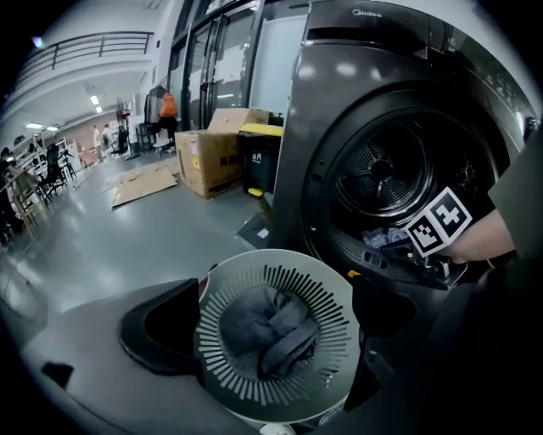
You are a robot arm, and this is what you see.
Input: What's the range from the camera to the yellow-lidded bin near column 260, row 157 (cm)? Just the number.
Output: 83.2
Input: Give me the depth of the basket near column 254, row 262. I need it in cm. Just the number.
Output: 31.0
Input: Which is further into the scene, the surface at column 345, row 148 or the surface at column 331, row 284?
Output: surface at column 331, row 284
Input: Report the point-to-point distance between the yellow-lidded bin near column 260, row 157 and the basket near column 254, row 262. I need it in cm. Just the number.
Output: 73.6
Input: Work out how far the surface at column 394, row 189 is from the camera's viewpoint. I need it in cm. Just the number.
Output: 49.3
Input: Compute the norm of the vector from the surface at column 290, row 314 to the surface at column 225, row 181. I need it in cm. Just the number.
Output: 100.8
